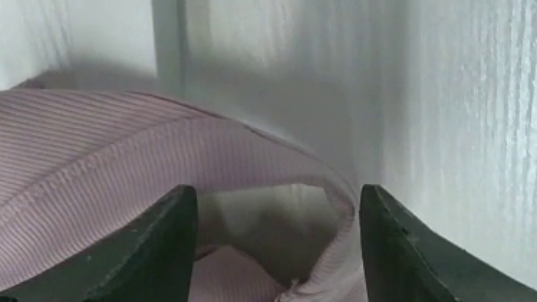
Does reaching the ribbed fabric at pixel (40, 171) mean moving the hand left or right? left
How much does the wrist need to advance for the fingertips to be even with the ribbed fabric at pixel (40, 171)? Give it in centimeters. 1.3 cm
